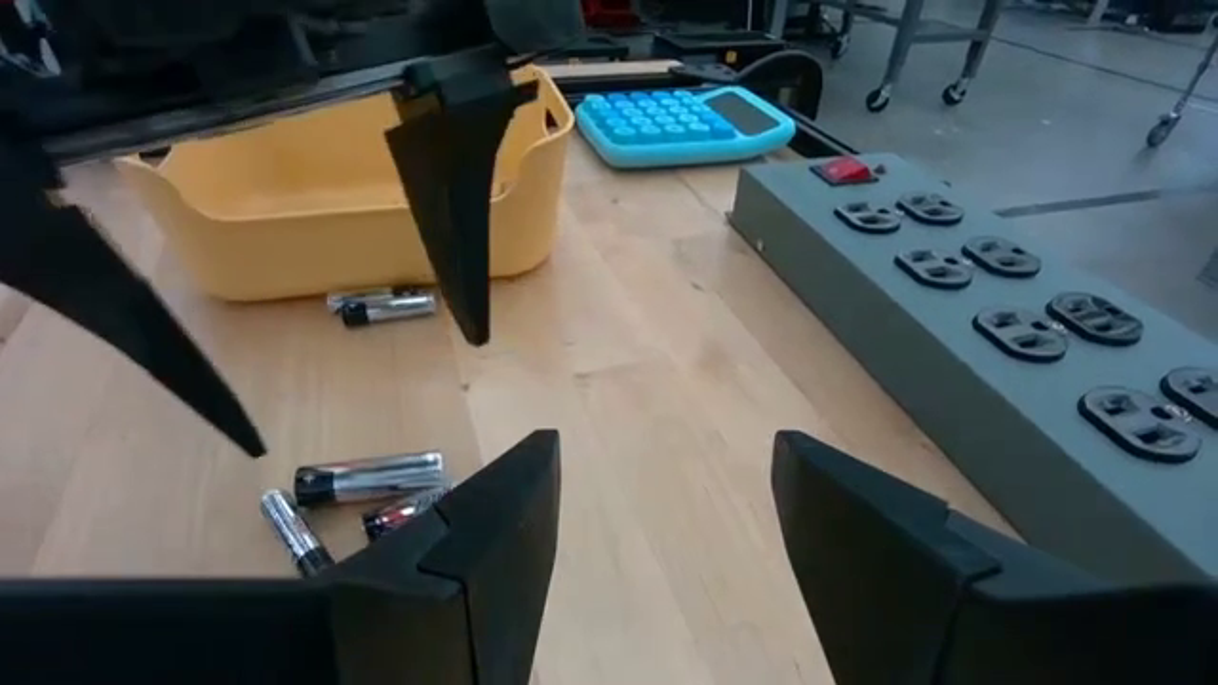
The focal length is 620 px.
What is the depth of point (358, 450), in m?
0.23
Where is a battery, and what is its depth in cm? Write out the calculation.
Position in the image: (383, 476)
Opposite edges: (294, 488), (443, 469)
Size in pixels = sqrt((443 - 294)**2 + (488 - 469)**2) = 150 px
Physical size ~ 4.9 cm
Distance from the camera = focal length * physical size / size in pixels = 620 * 4.9 / 150 = 20.3 cm
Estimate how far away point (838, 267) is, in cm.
29.0
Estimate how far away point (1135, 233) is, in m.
2.13
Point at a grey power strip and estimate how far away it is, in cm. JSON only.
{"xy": [1110, 507], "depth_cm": 18.1}
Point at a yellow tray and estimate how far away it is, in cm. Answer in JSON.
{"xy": [273, 198], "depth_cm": 37.5}
